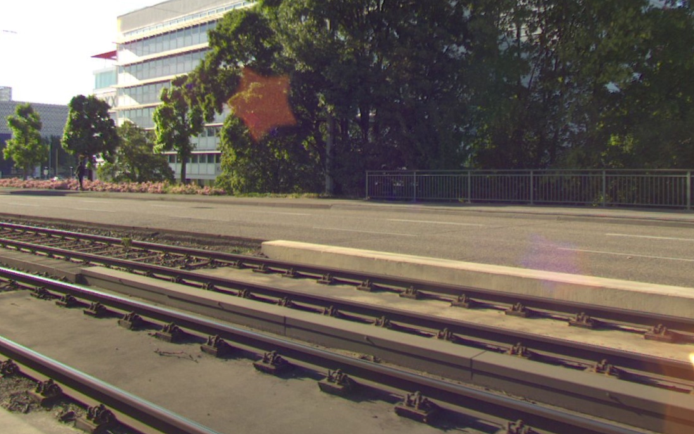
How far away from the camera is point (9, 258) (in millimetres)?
10287

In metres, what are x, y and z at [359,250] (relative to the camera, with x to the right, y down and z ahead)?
(0.21, 0.57, 11.30)

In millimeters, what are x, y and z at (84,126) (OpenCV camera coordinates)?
(-18370, -6151, 43246)

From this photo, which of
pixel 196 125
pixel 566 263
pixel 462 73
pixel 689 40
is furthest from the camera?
pixel 196 125

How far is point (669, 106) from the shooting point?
22.7 m

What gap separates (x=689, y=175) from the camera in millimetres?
19123

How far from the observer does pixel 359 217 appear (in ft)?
66.2

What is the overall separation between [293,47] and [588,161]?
12121 mm

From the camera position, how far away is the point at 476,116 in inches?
1037

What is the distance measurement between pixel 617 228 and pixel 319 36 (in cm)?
1773

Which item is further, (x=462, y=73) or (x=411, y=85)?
(x=462, y=73)

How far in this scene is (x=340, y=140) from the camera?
32.9 meters

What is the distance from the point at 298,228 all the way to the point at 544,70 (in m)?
17.6

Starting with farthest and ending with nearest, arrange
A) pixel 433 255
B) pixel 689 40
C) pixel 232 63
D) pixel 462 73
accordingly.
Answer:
pixel 232 63 > pixel 462 73 > pixel 689 40 > pixel 433 255

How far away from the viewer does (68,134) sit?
144 feet

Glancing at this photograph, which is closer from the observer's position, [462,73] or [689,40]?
[689,40]

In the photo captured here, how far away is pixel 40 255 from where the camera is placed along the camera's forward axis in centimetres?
1136

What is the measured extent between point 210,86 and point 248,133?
4.96m

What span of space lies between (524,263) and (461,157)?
50.5 feet

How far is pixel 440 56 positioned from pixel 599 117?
7.55 meters

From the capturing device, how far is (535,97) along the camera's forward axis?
94.0ft

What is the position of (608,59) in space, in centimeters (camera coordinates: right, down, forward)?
(996, -584, 2403)

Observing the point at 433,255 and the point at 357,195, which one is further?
the point at 357,195
